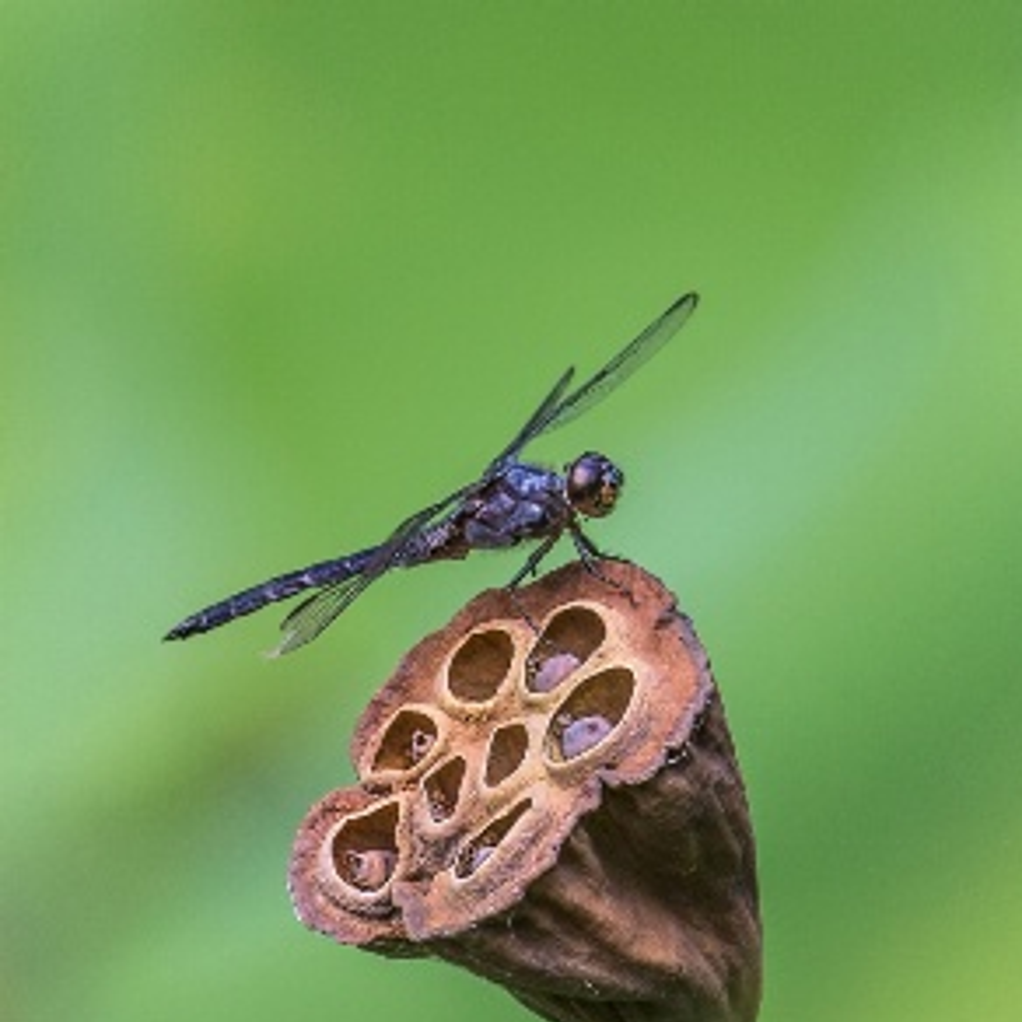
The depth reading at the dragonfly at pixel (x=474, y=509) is 0.43 m.
